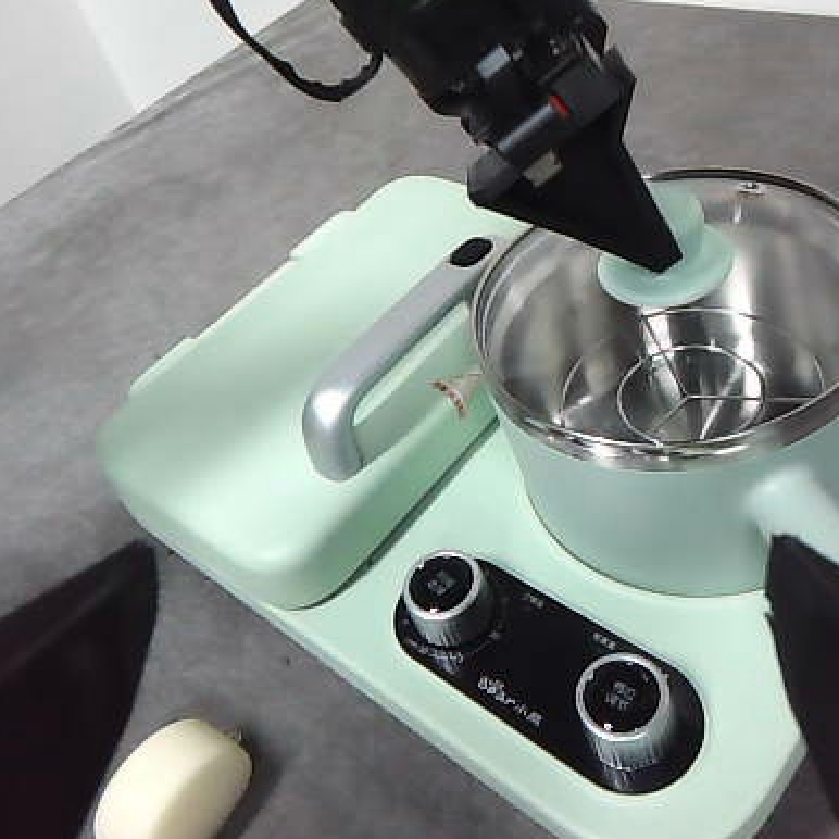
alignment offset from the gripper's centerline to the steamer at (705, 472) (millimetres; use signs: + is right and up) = [81, -88]
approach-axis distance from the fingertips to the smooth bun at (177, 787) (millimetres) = 198
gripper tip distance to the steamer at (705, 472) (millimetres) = 218
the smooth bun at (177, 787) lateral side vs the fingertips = left
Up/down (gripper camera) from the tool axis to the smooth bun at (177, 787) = down
